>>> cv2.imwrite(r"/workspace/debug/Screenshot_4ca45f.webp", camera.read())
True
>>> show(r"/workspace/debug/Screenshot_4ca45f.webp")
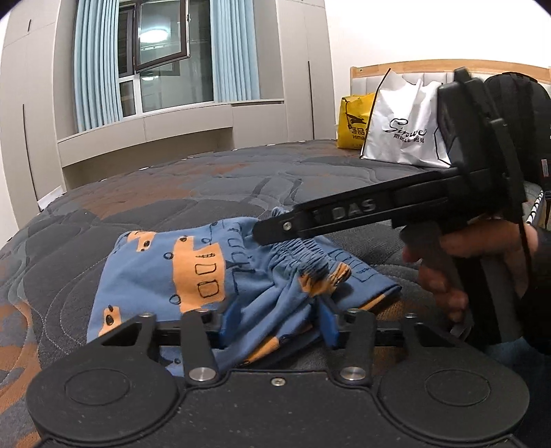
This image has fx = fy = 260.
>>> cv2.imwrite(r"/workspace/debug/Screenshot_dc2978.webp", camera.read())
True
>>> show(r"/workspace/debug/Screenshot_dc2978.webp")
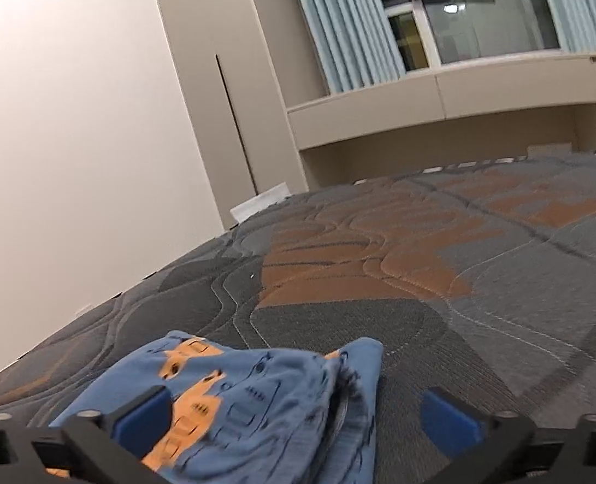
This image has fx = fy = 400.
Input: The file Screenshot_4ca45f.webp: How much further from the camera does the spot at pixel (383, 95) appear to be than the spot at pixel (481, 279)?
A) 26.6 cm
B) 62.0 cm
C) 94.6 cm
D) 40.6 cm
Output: B
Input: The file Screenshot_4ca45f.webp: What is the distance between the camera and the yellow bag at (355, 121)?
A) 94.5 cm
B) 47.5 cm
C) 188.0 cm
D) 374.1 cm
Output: A
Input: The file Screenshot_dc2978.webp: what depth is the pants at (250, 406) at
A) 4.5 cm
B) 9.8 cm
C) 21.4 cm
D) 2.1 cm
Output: C
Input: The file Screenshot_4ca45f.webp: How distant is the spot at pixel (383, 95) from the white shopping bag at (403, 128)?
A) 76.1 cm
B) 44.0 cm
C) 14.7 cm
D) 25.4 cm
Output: C
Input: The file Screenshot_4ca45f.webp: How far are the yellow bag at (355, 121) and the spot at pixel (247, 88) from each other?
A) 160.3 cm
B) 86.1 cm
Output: A
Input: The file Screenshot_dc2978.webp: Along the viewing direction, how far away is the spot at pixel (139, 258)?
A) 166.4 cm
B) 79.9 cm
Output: A
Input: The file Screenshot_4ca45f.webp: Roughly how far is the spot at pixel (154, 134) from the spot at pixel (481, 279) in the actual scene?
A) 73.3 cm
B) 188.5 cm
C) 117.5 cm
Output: B
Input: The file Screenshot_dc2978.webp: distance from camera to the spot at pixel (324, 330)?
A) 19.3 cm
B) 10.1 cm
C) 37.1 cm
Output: C
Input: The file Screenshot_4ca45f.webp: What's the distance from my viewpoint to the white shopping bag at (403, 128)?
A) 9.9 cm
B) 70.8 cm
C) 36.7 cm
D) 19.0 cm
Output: B
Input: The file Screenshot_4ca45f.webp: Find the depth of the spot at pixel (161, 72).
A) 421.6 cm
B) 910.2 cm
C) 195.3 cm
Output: C
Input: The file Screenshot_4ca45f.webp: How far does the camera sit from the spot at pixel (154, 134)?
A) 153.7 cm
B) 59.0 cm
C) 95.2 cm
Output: A
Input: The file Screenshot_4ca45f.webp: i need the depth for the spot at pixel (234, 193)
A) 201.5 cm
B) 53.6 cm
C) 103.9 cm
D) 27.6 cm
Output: B
